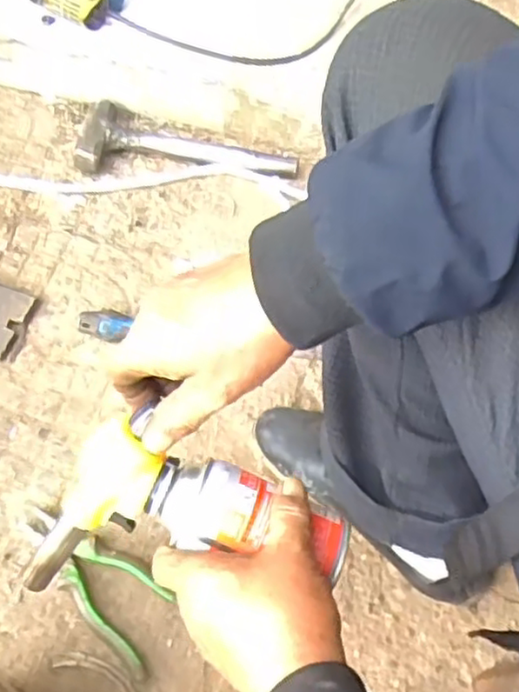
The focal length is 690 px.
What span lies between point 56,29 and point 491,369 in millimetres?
782

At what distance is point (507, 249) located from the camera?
32.7 cm

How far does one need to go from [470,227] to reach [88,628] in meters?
0.544

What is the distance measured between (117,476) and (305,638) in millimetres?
159

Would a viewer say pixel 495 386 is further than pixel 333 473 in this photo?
No

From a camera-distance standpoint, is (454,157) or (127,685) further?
(127,685)

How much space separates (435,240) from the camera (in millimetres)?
323

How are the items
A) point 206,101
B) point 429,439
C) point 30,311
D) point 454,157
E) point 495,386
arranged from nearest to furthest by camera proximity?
point 454,157 → point 495,386 → point 429,439 → point 30,311 → point 206,101

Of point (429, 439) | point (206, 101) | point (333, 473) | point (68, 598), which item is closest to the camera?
point (429, 439)

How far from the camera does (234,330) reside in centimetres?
37.1

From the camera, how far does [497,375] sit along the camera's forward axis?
0.427 m

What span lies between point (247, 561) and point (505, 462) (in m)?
0.173

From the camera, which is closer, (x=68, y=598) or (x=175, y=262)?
(x=68, y=598)

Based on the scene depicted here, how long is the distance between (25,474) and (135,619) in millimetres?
197

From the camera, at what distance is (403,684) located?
0.652 m

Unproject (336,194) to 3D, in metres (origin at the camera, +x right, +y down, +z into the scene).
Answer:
(0.037, -0.074, 0.338)

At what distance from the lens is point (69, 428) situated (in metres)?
0.767

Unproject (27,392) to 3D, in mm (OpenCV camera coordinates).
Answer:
(-271, 54, 792)

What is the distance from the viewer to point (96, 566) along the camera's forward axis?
27.48 inches

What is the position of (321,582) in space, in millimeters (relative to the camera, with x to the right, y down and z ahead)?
(32, 126, 373)

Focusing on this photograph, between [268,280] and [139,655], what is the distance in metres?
0.460

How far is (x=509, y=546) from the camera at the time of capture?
1.452 ft

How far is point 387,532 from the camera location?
1.937ft
